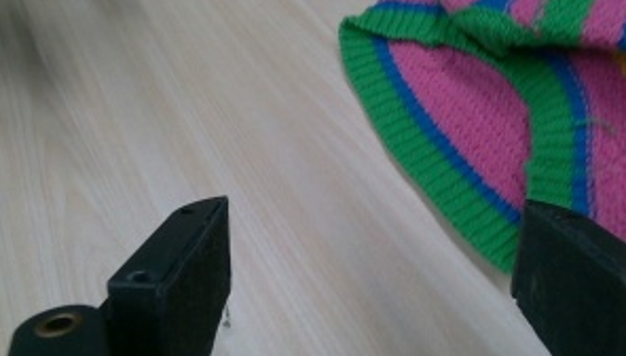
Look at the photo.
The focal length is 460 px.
Work out how far the spot at pixel (x=168, y=66) is from the camera's viewpoint.
=> 26.5 cm
Work out how far the spot at pixel (x=292, y=321) is from the camera's viewpoint.
=> 18.1 cm
Work out how far the spot at pixel (x=337, y=9) is from the camera's viewpoint.
=> 24.9 cm
Work out how far the spot at pixel (x=546, y=134) is from the camera's viewpoint.
=> 17.9 cm
Work out how far the spot at pixel (x=227, y=350) is from the camera's viewpoint.
=> 18.3 cm
Work out how far the spot at pixel (x=320, y=102) is from the camera's viewpoint.
=> 22.5 cm
Next, the distance between the spot at pixel (x=320, y=102) and the spot at pixel (x=168, y=66).
=> 9.8 cm
